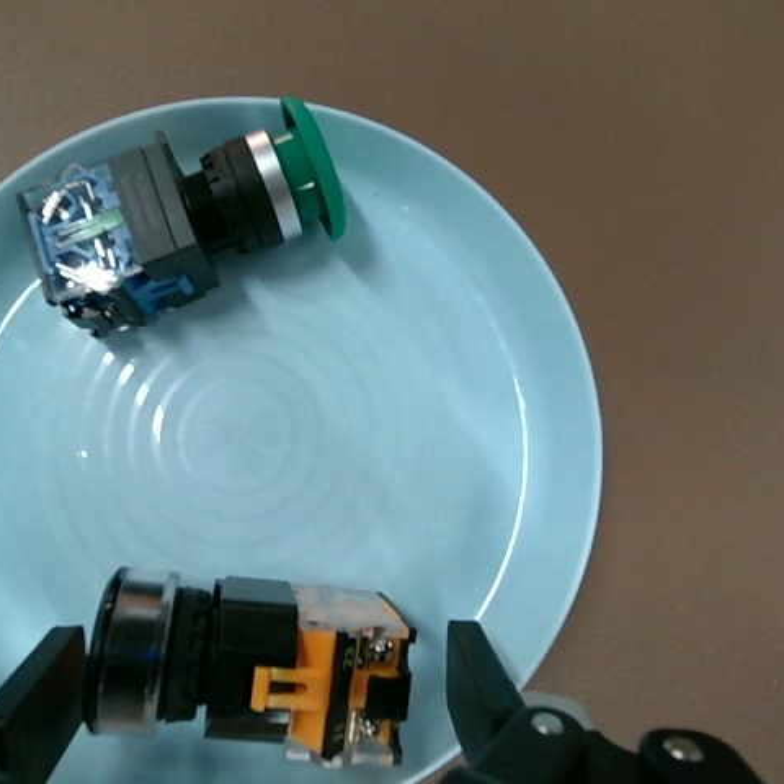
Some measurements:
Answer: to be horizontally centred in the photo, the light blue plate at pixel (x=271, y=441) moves right.
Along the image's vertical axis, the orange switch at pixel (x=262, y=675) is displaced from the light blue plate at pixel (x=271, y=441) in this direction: down.
